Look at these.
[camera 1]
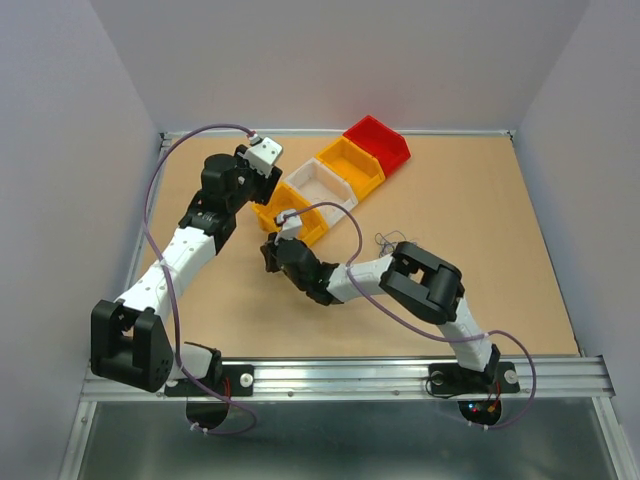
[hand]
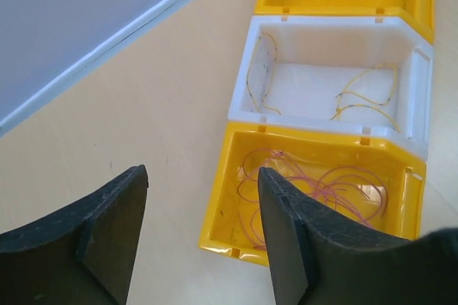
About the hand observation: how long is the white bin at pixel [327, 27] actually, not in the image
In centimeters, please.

About 18.4 cm.

